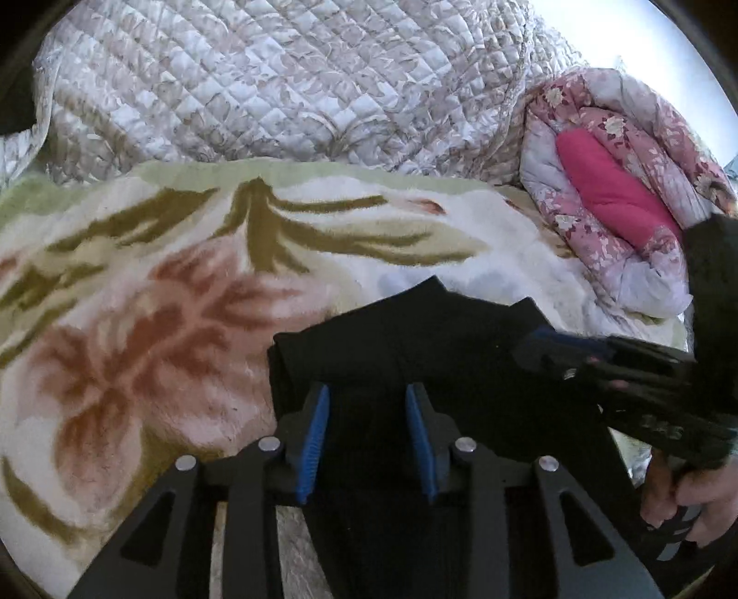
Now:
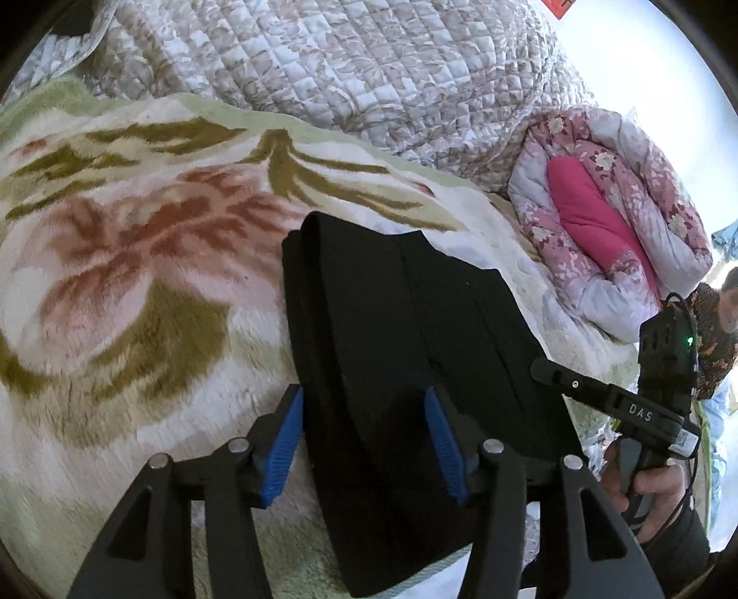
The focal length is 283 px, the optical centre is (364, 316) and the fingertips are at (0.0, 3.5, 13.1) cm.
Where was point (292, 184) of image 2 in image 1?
[277, 247]
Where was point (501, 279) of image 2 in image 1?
[534, 308]
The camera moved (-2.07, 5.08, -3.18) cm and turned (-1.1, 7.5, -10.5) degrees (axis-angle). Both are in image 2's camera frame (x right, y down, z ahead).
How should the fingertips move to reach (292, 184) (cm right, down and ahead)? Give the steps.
Match in image 1: (277, 247)
Lens distortion: too large to triangulate
Depth by eye ≈ 24.5 cm
Right of the camera ≈ -7.0 cm
Down from the camera ≈ -12.7 cm
Offset = (right, down, depth) − fingertips = (-7.0, -12.7, 24.5) − (0.0, 3.5, 13.1) = (-7.0, -16.2, 11.4) cm
Would closing now pinch that exact spot? no
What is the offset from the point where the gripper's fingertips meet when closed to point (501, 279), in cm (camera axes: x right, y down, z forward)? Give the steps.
Match in image 1: (534, 308)
Lens distortion: too large to triangulate
Depth by eye ≈ 25.6 cm
Right of the camera ≈ 13.6 cm
Down from the camera ≈ -3.7 cm
Offset = (right, down, depth) − fingertips = (13.6, -3.7, 25.6) − (0.0, 3.5, 13.1) = (13.6, -7.2, 12.5) cm
Would closing now pinch that exact spot? no
